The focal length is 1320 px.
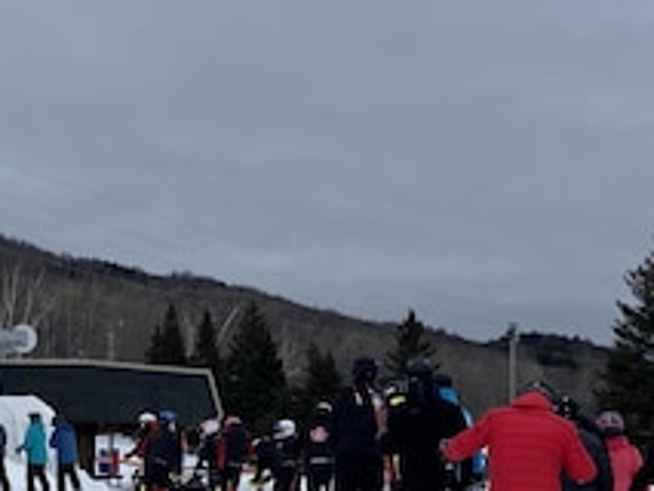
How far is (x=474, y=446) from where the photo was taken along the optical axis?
8.75 metres

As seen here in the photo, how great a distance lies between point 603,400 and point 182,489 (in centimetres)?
3227

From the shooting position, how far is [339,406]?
11.6 m

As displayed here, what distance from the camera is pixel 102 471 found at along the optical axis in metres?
38.2

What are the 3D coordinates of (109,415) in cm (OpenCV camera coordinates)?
(-1017, 800, 6125)

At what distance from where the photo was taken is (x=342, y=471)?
1160cm

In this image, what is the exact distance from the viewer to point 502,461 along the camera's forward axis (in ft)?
28.6

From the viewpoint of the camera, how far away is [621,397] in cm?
5812

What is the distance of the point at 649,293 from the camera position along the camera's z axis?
58983 mm

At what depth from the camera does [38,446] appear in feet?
73.7

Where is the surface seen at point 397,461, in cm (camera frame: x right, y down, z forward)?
(59, 184, 1140)

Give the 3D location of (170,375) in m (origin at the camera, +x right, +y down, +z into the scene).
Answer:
(-7.41, 6.20, 62.61)

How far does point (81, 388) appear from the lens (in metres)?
61.0
